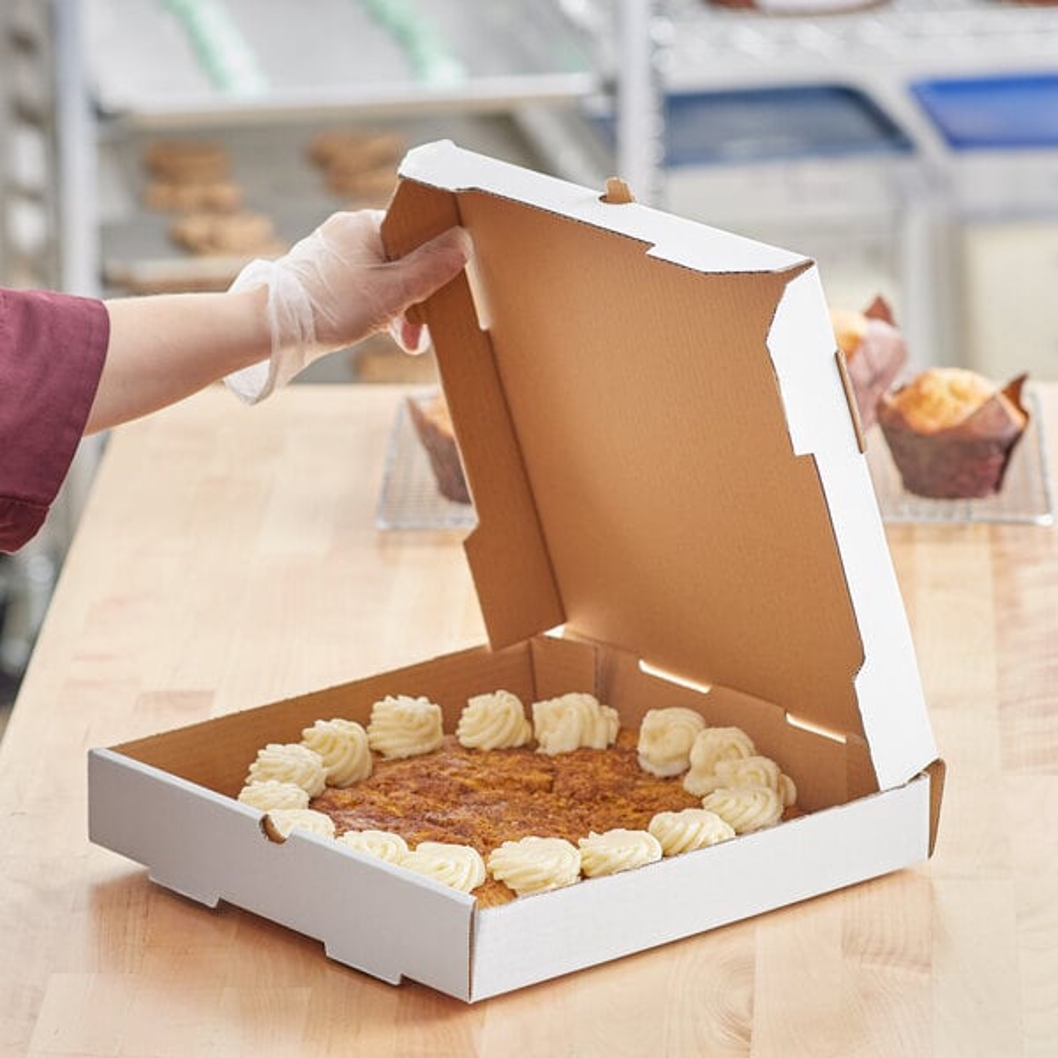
nearer the camera? the frosting rosette at (752, 776) or the muffin at (953, 432)
Answer: the frosting rosette
Which is closest to the camera between the blue container at (776, 126) and the corrugated cardboard box at (640, 573)?
Answer: the corrugated cardboard box
What depth does the camera see the clear plastic glove at?
Answer: 5.4 ft
